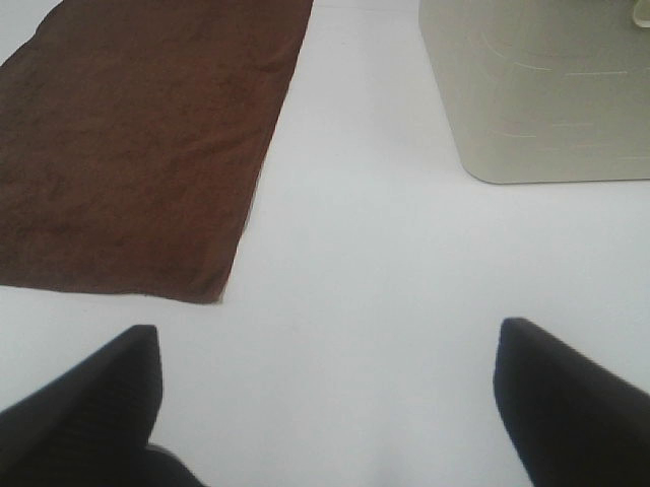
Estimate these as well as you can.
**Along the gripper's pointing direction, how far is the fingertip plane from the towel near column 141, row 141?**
40.7 cm along the approach axis.

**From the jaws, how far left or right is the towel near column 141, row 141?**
For the towel near column 141, row 141: 17.4 cm to the left.

